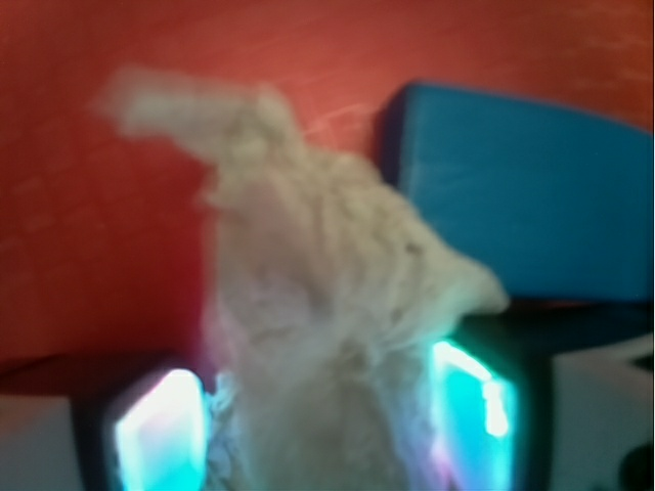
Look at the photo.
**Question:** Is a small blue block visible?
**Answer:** Yes.

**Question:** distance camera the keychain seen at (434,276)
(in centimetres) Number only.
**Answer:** Not in view.

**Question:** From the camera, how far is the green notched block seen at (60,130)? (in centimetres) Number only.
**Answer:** Not in this picture.

